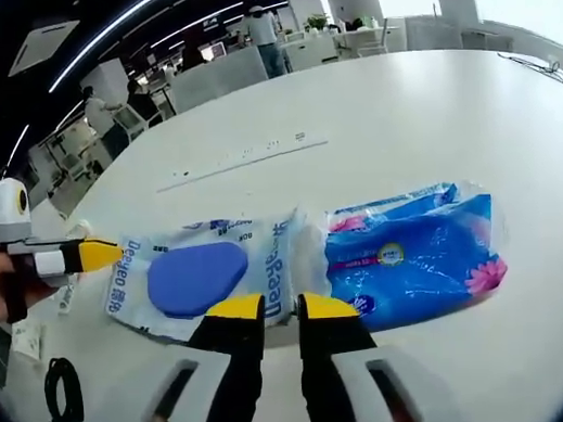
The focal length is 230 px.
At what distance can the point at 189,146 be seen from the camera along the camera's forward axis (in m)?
0.463

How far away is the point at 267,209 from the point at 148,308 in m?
0.158

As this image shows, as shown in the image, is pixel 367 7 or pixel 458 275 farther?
pixel 367 7

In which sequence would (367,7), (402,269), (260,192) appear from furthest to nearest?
1. (367,7)
2. (260,192)
3. (402,269)

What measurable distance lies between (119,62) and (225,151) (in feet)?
21.657

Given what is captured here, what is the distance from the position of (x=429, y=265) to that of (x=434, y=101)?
13.12 inches

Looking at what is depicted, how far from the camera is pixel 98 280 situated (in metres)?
0.233

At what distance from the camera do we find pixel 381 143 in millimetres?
259

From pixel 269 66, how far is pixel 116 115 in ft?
6.892

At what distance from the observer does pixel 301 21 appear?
13.037ft

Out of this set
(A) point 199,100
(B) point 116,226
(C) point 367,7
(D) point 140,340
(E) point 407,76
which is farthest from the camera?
(C) point 367,7

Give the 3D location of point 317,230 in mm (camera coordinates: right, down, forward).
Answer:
(24, 13, 156)

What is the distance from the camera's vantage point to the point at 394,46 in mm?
2526

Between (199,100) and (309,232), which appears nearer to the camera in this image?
(309,232)

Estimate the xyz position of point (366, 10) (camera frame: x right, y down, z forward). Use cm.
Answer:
(175.6, -395.9, 302.0)

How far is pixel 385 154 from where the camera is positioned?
0.793 feet

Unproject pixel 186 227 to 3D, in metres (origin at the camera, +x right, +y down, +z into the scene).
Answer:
(-0.105, 0.019, 0.238)

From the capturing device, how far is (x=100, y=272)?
243 mm

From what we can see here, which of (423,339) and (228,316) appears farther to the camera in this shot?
(423,339)

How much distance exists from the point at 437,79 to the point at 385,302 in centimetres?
52.8

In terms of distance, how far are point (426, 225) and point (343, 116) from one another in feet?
0.874

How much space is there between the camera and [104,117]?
7.938 ft

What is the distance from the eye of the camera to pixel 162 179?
38.5 cm
